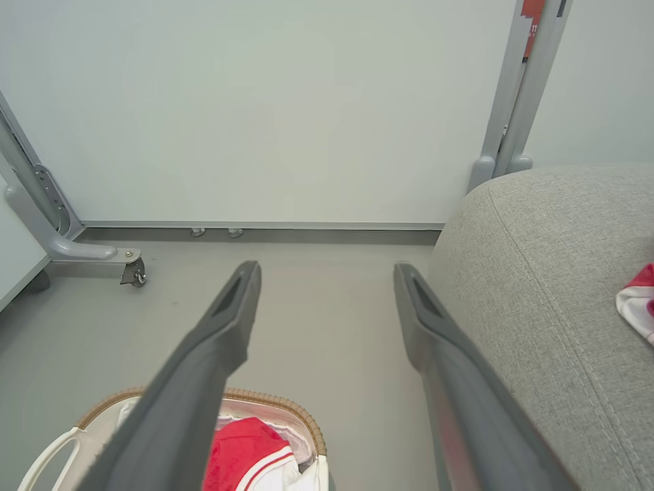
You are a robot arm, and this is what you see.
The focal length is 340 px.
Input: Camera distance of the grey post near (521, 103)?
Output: 25.9 inches
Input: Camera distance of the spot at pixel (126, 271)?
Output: 34.2 inches
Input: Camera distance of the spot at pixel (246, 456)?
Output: 14.1 inches
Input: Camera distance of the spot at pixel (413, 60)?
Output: 25.8 inches
